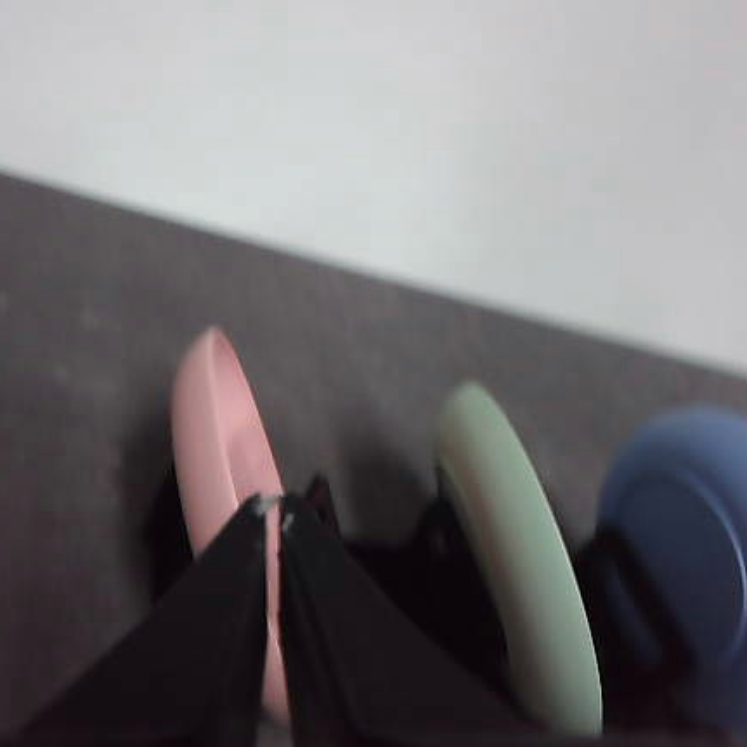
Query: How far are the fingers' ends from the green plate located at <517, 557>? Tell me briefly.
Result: 0.275 m in a straight line.
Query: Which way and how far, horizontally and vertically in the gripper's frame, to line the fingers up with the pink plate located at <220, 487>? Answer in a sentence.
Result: It's 0.021 m left and 0.090 m down.
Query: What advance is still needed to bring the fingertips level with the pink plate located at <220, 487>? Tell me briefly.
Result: 0.156 m in the pointing direction.
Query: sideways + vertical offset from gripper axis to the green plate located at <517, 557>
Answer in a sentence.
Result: It's 0.111 m right and 0.153 m down.
